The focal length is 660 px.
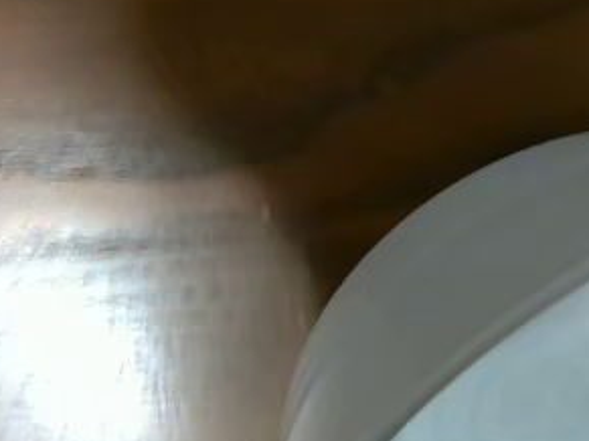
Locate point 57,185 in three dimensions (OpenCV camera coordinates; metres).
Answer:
(-0.041, -0.006, 0.112)

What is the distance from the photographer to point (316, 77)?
0.364 feet

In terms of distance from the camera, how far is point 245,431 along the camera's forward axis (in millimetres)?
139

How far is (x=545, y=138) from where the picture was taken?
0.396 feet

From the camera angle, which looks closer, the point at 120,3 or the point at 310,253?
the point at 120,3

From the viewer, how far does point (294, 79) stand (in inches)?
4.35

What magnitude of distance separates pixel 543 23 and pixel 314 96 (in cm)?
4.0

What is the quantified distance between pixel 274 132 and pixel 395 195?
25 millimetres

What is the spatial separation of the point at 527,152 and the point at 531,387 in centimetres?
4.7

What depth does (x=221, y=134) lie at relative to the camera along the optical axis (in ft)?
0.369

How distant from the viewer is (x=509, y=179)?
12.0cm

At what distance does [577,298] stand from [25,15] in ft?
0.357

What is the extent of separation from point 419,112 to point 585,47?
30mm

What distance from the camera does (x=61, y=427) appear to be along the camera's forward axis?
13.3 cm

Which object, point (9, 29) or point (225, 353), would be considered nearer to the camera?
point (9, 29)

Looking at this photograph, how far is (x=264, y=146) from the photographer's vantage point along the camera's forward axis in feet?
0.376

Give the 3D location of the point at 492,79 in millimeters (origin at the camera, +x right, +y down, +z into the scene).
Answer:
(34, -24, 115)

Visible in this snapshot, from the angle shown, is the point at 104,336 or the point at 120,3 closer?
the point at 120,3

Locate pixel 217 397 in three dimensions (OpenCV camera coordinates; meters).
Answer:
(-0.016, 0.037, 0.135)

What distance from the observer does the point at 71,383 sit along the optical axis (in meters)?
0.129

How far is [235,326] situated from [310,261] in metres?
0.020
